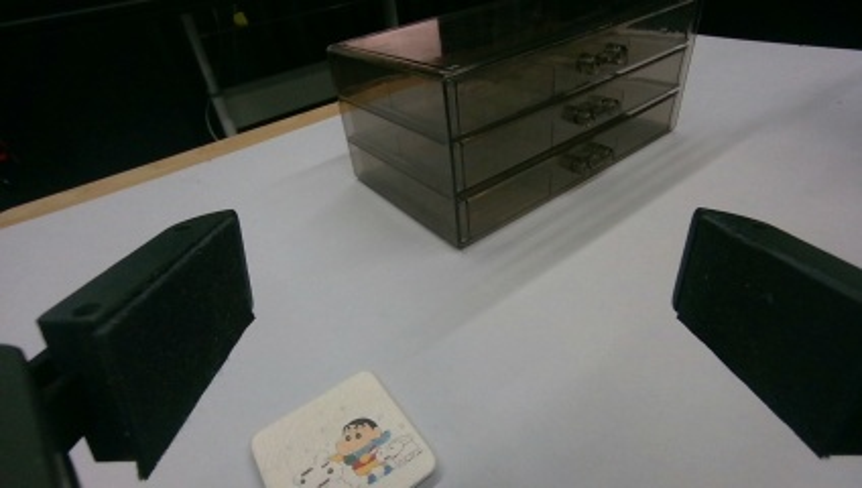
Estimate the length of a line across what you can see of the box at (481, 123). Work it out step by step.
Real size ≈ 26.5 cm
Edge pixels: (353, 156), (684, 73)
Size in pixels = √((684 − 353)² + (156 − 73)²) = 341 px
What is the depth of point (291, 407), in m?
0.198
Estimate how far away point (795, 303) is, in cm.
6.3
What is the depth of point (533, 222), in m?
0.292
